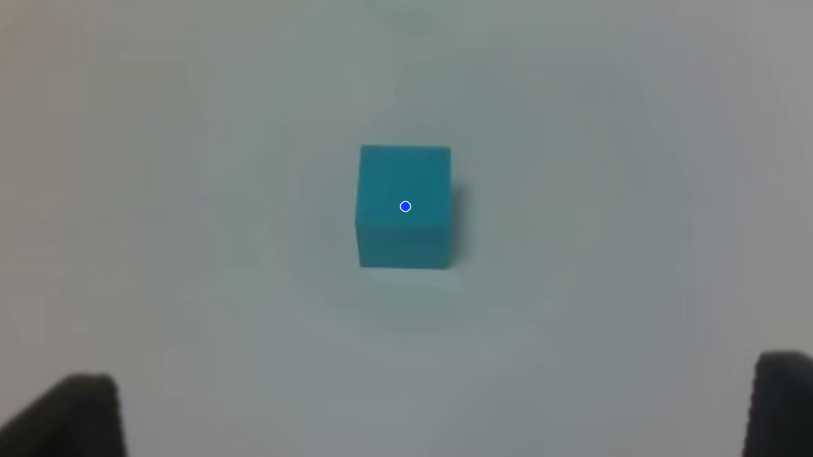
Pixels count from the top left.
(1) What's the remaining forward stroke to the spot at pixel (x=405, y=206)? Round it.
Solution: About 24 centimetres
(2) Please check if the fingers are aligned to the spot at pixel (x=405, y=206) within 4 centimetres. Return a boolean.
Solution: False
